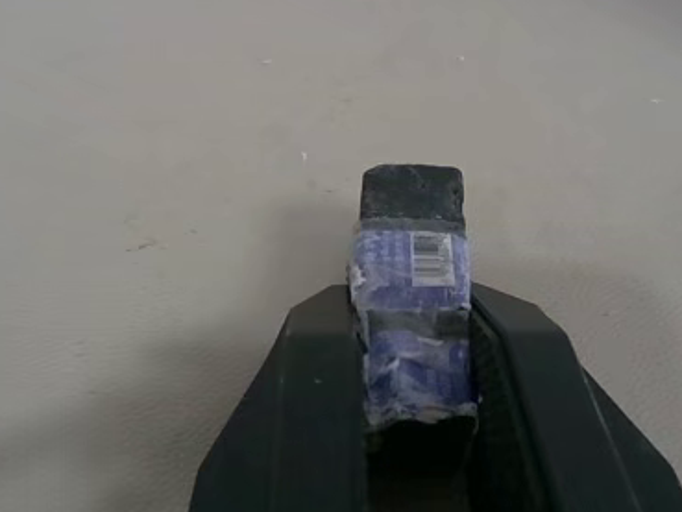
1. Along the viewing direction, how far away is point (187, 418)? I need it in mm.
99 mm
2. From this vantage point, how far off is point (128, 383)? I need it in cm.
10.2 cm
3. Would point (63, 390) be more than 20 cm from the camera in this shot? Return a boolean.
false
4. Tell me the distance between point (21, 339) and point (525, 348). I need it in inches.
2.9 in
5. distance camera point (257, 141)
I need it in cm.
13.0 cm
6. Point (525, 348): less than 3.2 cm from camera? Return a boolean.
false
